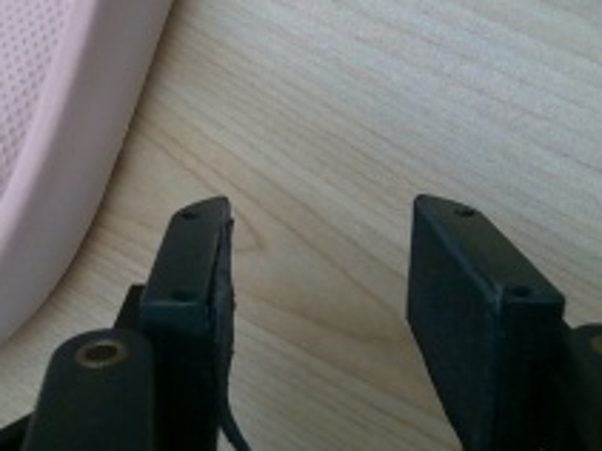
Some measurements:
Q1. Given 0.06 m, is the point at (363, 229) nearer the camera than that?
A1. No

Q2. the depth at the point at (255, 286)?
A2. From the lens, the point at (255, 286) is about 0.142 m away.

Q3. Camera distance of the point at (392, 169)?
A3. The distance between the lens and the point at (392, 169) is 0.144 m.

